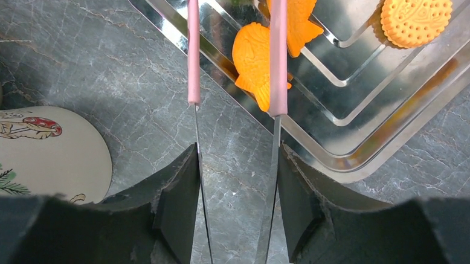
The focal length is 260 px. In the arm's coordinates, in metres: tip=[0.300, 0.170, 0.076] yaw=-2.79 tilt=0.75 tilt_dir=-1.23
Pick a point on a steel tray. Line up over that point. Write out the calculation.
Steel tray: at (372, 88)
Going straight down, the gripper lands at: (239, 128)
Error right in the image ≈ 0.107 m
Error up in the image ≈ 0.033 m
Image right, in the arm's axes = (cos(yaw), sin(yaw)) = (cos(-2.79), sin(-2.79)) = (-0.939, -0.344)
Image up, in the arm's axes = (-sin(yaw), cos(yaw)) = (0.344, -0.939)
Move = error right × image right + error up × image up = 0.107 × (-0.939, -0.344) + 0.033 × (0.344, -0.939) = (-0.089, -0.068) m
Target = tip + move = (0.300, 0.170) + (-0.089, -0.068) = (0.211, 0.102) m
Length of the move = √((-0.089)² + (-0.068)²) = 0.112 m
Lined up already (within 0.02 m)? 0.112 ≥ 0.02, so no
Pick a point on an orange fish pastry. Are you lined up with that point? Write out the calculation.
Orange fish pastry: at (251, 46)
Going straight down, the gripper lands at: (239, 128)
Error right in the image ≈ 0.009 m
Error up in the image ≈ 0.064 m
Image right, in the arm's axes = (cos(yaw), sin(yaw)) = (cos(-2.79), sin(-2.79)) = (-0.939, -0.344)
Image up, in the arm's axes = (-sin(yaw), cos(yaw)) = (0.344, -0.939)
Move = error right × image right + error up × image up = 0.009 × (-0.939, -0.344) + 0.064 × (0.344, -0.939) = (0.014, -0.063) m
Target = tip + move = (0.300, 0.170) + (0.014, -0.063) = (0.314, 0.107) m
Length of the move = √(0.014² + (-0.063)²) = 0.065 m
Lined up (within 0.02 m)? 0.065 ≥ 0.02, so no
